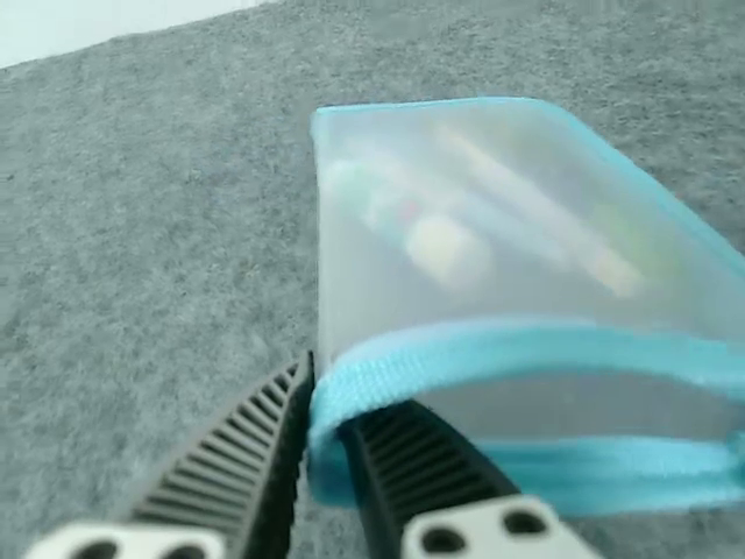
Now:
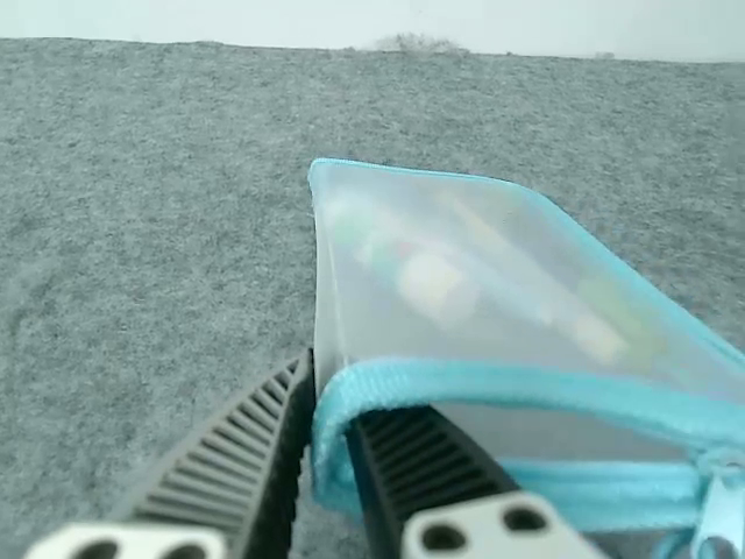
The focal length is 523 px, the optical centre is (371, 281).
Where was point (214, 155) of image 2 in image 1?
[150, 150]
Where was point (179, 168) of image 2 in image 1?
[118, 172]
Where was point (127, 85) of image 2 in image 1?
[52, 104]
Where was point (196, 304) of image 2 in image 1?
[161, 302]
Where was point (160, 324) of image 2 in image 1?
[129, 331]
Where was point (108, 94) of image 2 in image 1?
[36, 118]
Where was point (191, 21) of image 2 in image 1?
[99, 21]
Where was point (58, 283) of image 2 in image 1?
[25, 317]
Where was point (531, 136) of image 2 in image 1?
[468, 43]
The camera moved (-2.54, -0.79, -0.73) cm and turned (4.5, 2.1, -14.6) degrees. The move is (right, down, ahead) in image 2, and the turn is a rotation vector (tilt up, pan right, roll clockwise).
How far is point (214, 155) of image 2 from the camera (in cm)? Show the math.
In image 1: (150, 150)
Lens distortion: small
Without the rotation = (150, 150) rotated by (-4.5, -2.1, 14.6) degrees = (167, 138)
Disparity in x = 167 − 214 = -47 px
Pixels from centre = 167 − 371 = -204 px
Depth = (focal length × move right − pixels from centre × move ahead) / disparity = (523 × (-2.54) − (-204) × (-0.73)) / (-47) = (-1328.42 − 148.92) / (-47) = -1477.34 / (-47) = 31.4 cm
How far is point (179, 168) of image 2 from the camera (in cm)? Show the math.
In image 1: (118, 172)
Lens distortion: small
Without the rotation = (118, 172) rotated by (-4.5, -2.1, 14.6) degrees = (130, 150)
Disparity in x = 130 − 179 = -49 px
Pixels from centre = 130 − 371 = -241 px
Depth = (focal length × move right − pixels from centre × move ahead) / disparity = (523 × (-2.54) − (-241) × (-0.73)) / (-49) = (-1328.42 − 175.93) / (-49) = -1504.35 / (-49) = 30.7 cm
